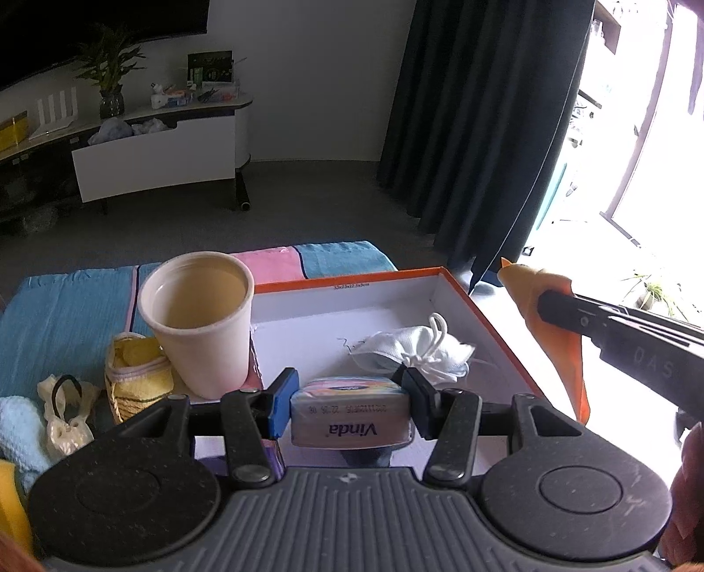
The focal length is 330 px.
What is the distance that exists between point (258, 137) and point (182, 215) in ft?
1.69

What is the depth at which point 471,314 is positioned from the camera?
31.8cm

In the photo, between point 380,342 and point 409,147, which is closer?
point 380,342

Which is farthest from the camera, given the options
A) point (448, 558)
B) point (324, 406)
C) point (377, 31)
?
point (377, 31)

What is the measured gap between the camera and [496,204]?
87.4 cm

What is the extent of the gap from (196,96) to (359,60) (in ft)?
2.39

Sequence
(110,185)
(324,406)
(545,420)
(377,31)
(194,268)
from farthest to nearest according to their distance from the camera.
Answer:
(377,31)
(110,185)
(194,268)
(324,406)
(545,420)

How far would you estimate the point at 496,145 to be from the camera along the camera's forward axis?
787mm

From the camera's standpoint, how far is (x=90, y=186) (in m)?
0.78

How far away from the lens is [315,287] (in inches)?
12.41

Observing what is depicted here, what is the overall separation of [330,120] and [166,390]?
146.0 centimetres

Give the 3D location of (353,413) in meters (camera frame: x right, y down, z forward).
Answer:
(0.001, 0.043, 0.117)

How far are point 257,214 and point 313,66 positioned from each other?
0.71 metres

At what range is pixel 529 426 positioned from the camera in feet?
0.24

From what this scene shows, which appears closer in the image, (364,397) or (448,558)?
(448,558)

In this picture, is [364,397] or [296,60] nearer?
[364,397]

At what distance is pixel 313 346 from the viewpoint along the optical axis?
0.30m

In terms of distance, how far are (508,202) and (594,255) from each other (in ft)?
3.71

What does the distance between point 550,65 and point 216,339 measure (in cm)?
93.3

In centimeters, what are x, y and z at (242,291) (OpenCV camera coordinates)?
(-7.8, -0.6, 22.7)

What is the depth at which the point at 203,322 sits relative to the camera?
0.823ft

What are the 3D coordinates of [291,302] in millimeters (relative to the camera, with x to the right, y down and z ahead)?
(-57, 2, 313)

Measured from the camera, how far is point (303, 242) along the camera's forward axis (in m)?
1.09
